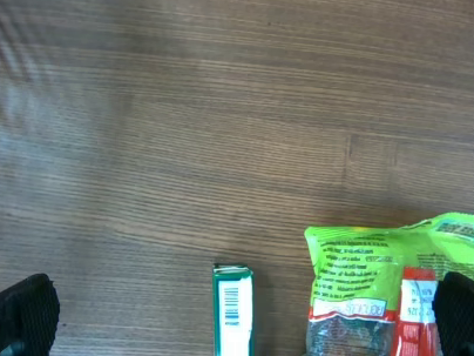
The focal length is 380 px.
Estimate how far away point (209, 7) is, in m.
0.290
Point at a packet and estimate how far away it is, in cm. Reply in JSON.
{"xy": [360, 256], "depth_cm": 24.0}
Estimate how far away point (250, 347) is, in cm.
24.5
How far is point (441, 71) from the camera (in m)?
0.303
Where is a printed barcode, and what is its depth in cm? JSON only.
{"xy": [230, 301], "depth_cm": 23.6}
